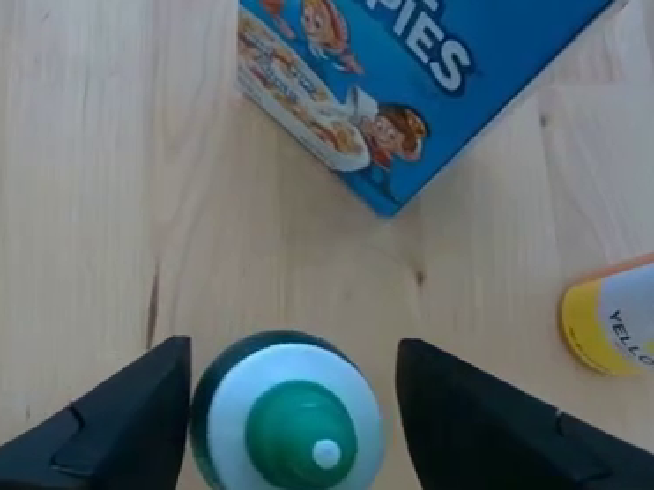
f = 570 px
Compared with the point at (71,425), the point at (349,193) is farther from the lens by 13.4 centimetres.
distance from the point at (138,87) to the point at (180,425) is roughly 14.0 centimetres
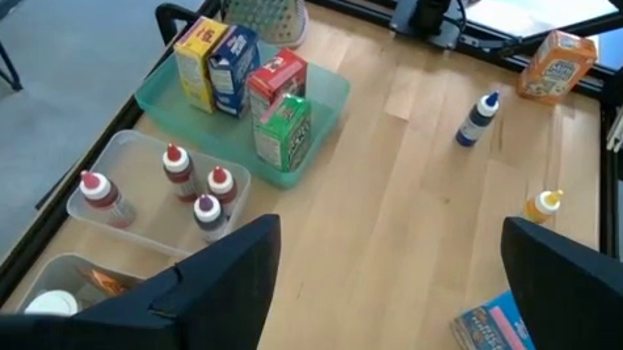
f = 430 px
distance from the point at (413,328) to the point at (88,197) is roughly 41.5 centimetres
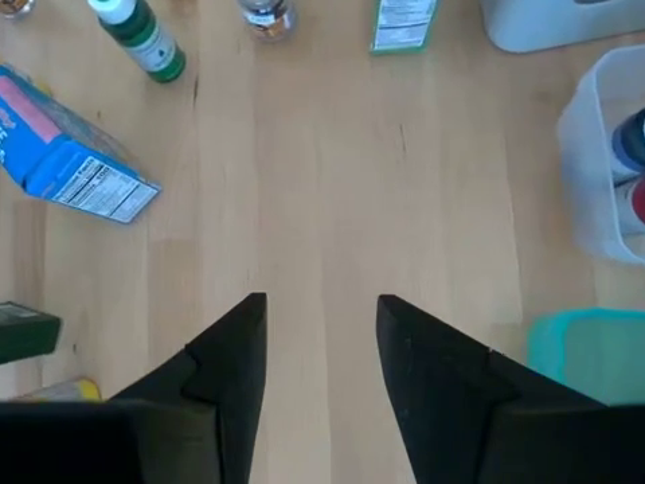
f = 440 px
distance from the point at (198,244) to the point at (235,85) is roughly 13.4 centimetres
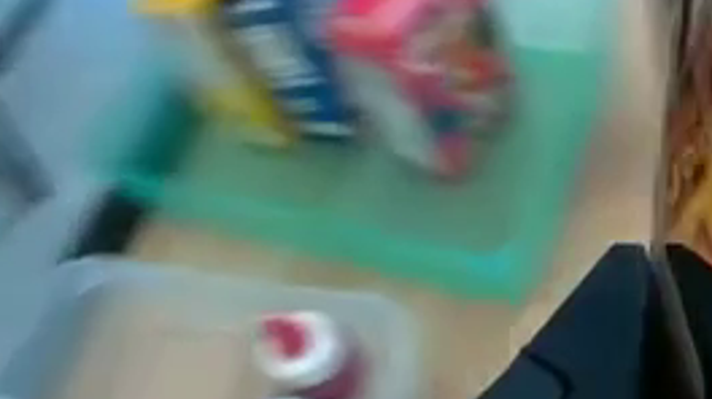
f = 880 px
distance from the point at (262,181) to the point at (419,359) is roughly 15.3 centimetres
